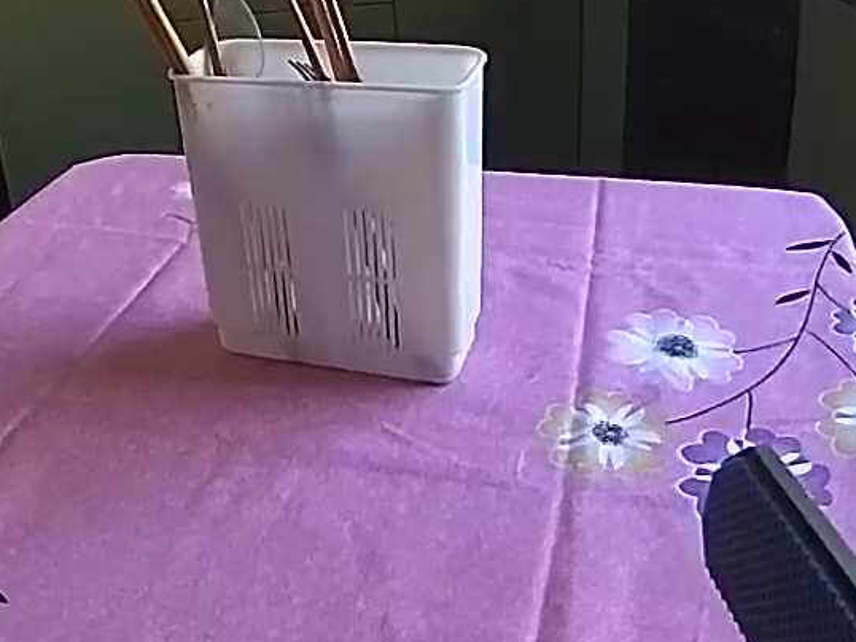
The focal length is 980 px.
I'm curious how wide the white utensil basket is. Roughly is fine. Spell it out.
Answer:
one hundred forty millimetres
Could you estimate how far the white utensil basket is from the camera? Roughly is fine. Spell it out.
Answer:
four hundred fifty-four millimetres
